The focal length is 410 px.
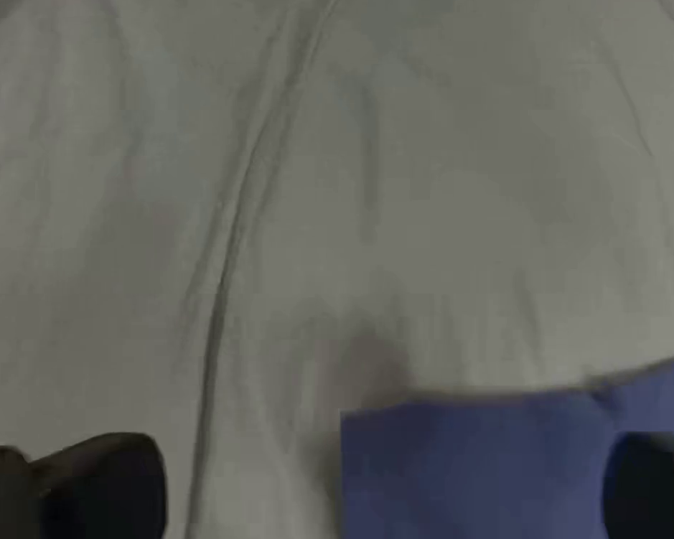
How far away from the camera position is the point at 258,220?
0.205 metres

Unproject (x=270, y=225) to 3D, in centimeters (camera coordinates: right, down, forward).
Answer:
(-3.3, -2.2, 20.4)

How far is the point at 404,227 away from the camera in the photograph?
206 mm

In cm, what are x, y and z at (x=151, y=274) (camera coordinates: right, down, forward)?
(-9.2, 0.3, 19.0)

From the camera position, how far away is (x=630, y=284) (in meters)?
0.195

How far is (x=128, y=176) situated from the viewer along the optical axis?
215 millimetres

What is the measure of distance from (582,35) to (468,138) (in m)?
0.238

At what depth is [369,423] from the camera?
16.3 cm

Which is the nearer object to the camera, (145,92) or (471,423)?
(471,423)

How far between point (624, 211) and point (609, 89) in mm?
142

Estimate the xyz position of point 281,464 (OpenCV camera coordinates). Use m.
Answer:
(-0.024, 0.080, 0.155)

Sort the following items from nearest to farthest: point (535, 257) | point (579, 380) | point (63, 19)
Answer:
point (579, 380) < point (535, 257) < point (63, 19)

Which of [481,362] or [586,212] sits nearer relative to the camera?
[481,362]

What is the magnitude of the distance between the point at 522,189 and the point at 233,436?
0.664 feet

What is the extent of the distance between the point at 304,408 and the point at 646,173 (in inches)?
11.03

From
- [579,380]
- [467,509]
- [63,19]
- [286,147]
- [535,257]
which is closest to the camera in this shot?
[467,509]

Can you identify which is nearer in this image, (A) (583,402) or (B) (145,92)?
(A) (583,402)

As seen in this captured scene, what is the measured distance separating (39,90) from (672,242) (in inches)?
19.01

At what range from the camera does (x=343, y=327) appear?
182 mm

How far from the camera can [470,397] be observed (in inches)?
6.65

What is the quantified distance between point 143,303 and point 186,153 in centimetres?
9.3

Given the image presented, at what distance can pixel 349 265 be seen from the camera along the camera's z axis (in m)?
0.195

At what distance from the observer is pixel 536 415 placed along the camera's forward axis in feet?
0.534
